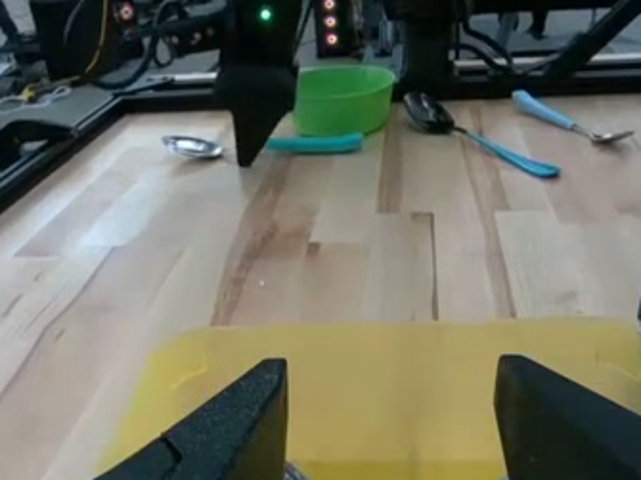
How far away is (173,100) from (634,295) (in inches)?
23.21

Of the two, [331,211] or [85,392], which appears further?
[331,211]

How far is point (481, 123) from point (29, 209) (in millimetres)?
433

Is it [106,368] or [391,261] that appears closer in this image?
[106,368]

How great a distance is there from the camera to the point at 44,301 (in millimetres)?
406

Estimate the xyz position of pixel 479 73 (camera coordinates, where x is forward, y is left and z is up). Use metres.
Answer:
(0.717, -0.182, 0.190)

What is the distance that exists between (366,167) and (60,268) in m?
0.266

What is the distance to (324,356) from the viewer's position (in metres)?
0.257

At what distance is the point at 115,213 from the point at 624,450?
0.498 m

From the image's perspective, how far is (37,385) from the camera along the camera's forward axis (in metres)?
0.331

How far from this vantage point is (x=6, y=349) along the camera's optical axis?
364mm

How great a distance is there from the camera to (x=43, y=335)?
14.67 inches

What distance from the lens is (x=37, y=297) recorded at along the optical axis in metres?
0.412

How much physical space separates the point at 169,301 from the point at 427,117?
345mm

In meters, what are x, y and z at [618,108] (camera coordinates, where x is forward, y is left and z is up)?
(0.640, -0.309, 0.137)

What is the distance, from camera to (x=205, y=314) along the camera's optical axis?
1.233 feet

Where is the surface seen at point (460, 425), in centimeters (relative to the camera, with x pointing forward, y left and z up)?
(26.4, -6.1, -8.1)

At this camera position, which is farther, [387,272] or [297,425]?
[387,272]

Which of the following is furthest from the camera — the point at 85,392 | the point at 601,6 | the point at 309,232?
the point at 601,6

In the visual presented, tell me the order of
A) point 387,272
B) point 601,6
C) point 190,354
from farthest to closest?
point 601,6
point 387,272
point 190,354

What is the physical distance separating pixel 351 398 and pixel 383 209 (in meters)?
0.240

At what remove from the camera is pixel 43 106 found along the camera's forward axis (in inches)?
161.21

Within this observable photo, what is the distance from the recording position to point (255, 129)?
543mm
